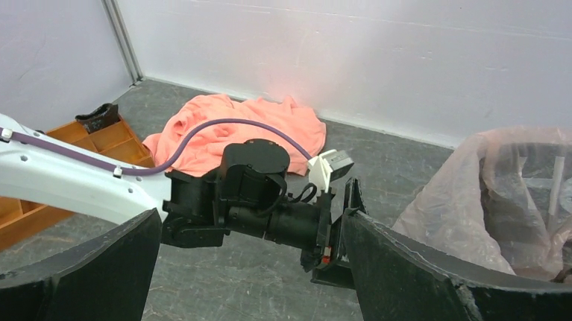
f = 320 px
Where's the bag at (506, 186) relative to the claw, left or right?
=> right
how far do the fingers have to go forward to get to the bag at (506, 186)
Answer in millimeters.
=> approx. 104 millimeters
